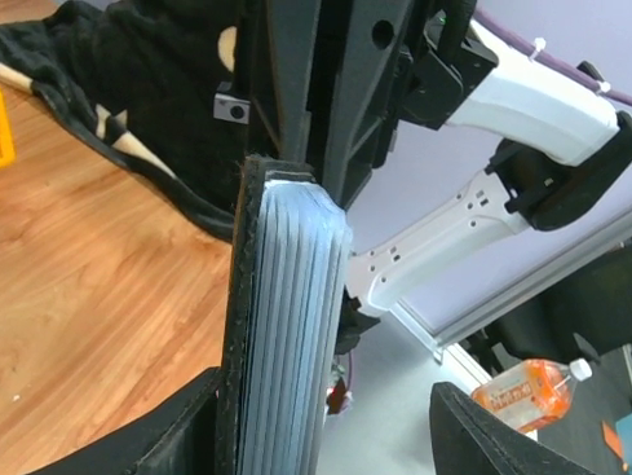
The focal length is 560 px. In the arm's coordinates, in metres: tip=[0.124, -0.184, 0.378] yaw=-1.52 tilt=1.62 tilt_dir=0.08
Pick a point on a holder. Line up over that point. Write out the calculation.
Holder: at (235, 385)
Going straight down, the gripper lands: below the image
Error right in the image ≈ -0.039 m
Error up in the image ≈ -0.029 m (measured parallel to the ground, though from here the point appears above the landing spot)
Image right, in the arm's axes = (cos(yaw), sin(yaw)) = (cos(-1.52), sin(-1.52)) = (0.051, -0.999)
Image up, in the arm's axes = (-sin(yaw), cos(yaw)) = (0.999, 0.051)
Move = error right × image right + error up × image up = -0.039 × (0.051, -0.999) + (-0.029) × (0.999, 0.051) = (-0.031, 0.037) m
Goal = tip + move = (0.124, -0.184) + (-0.031, 0.037) = (0.093, -0.147) m
Length of the move = √((-0.031)² + 0.037²) = 0.048 m
Lined up before moving (within 0.02 m)? 0.048 ≥ 0.02, so no
